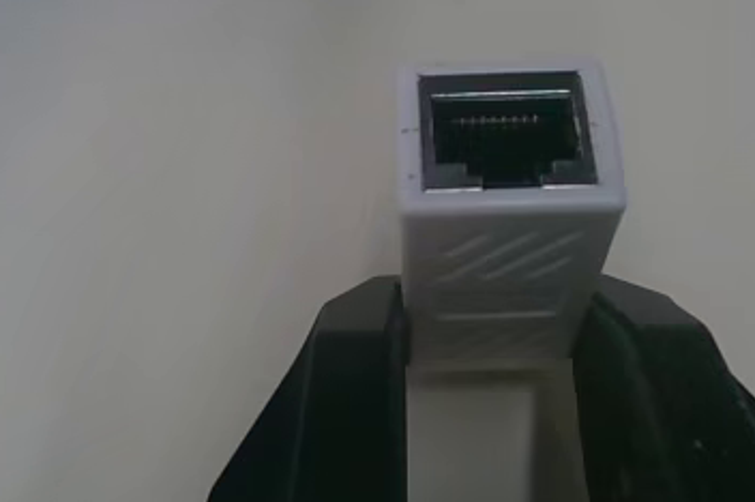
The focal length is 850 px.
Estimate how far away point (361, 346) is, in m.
0.078
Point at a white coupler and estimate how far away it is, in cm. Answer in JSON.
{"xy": [507, 207], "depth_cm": 7.8}
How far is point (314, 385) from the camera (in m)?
0.073
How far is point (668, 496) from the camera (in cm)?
6.5
